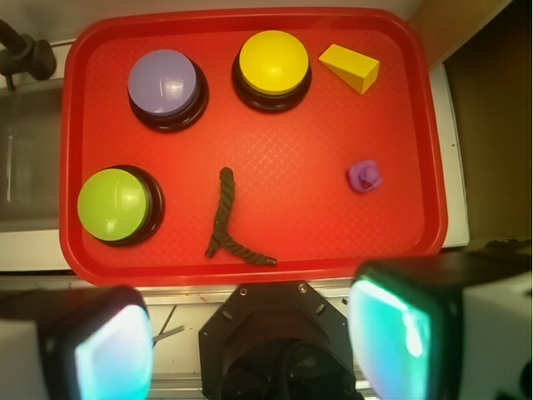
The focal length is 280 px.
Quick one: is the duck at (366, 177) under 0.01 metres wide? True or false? False
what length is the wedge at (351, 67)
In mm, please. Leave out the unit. 71
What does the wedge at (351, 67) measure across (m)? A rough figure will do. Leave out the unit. 0.04
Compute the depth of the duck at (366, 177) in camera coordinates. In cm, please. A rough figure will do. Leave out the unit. 31
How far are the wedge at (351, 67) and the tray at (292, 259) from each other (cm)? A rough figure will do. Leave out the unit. 24
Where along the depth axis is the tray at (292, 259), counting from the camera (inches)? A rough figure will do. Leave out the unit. 12
